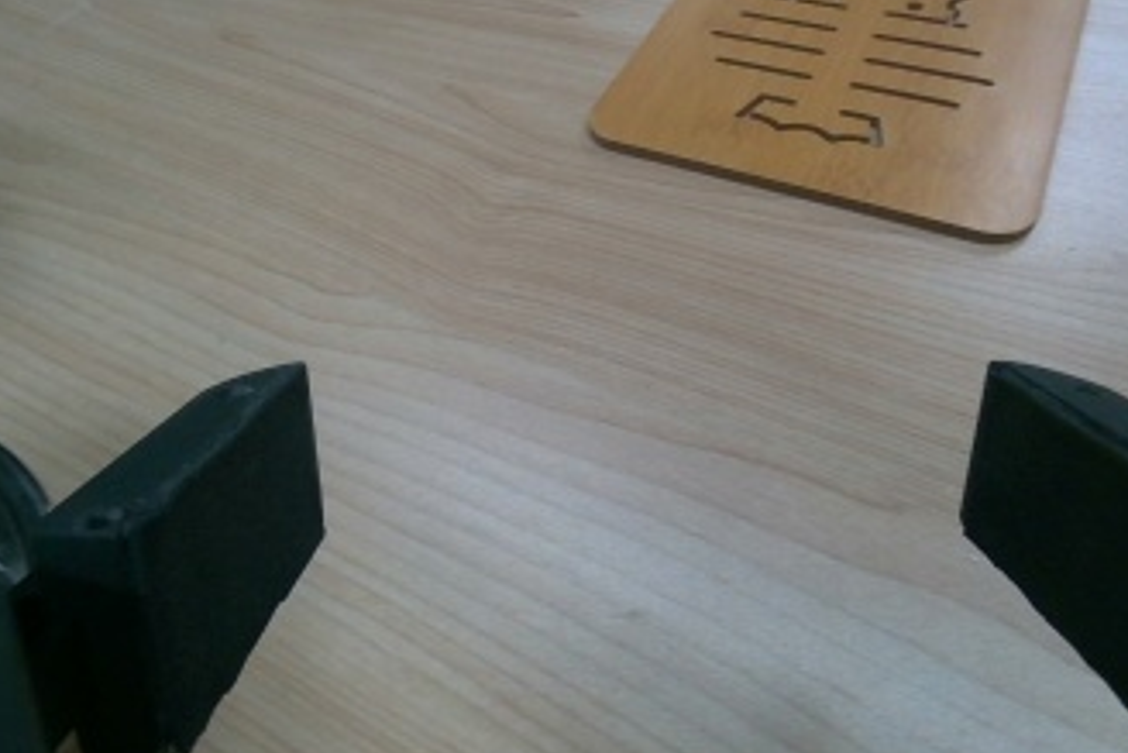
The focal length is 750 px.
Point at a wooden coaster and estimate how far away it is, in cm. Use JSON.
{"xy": [847, 73], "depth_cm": 25.3}
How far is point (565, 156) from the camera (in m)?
0.249
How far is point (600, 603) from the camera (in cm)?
16.3
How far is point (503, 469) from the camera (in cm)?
18.5
